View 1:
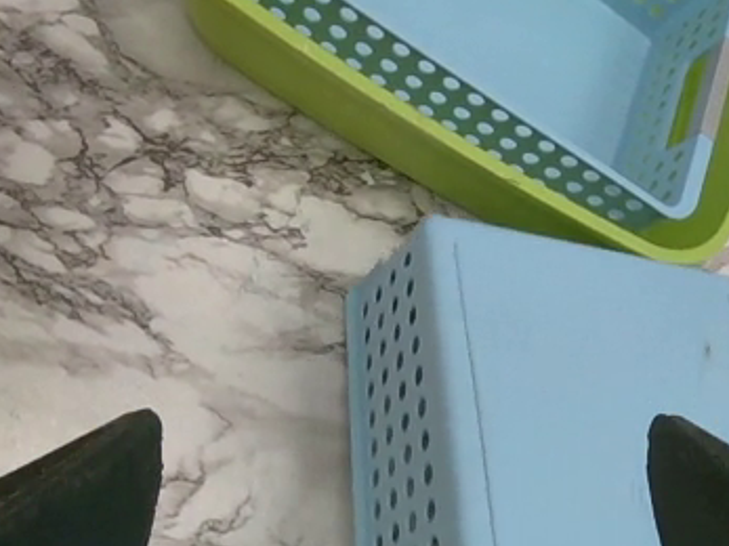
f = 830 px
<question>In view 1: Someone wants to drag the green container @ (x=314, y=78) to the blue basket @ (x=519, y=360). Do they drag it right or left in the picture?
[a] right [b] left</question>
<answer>a</answer>
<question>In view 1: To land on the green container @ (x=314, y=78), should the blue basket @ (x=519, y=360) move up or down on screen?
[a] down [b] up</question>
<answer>b</answer>
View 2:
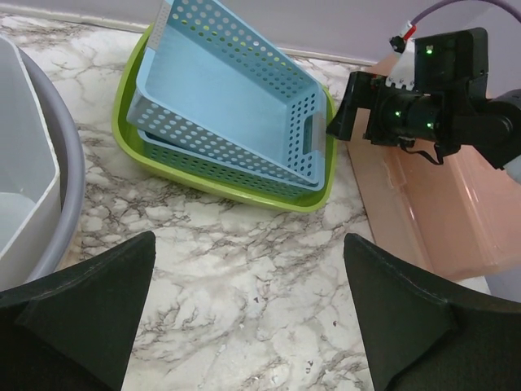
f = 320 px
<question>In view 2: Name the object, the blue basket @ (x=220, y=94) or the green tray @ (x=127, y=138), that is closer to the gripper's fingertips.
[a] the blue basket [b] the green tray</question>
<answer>b</answer>
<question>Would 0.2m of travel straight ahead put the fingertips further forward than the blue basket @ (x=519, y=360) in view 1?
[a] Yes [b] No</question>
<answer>a</answer>
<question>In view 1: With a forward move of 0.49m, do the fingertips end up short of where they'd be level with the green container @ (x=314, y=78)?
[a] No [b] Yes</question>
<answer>a</answer>
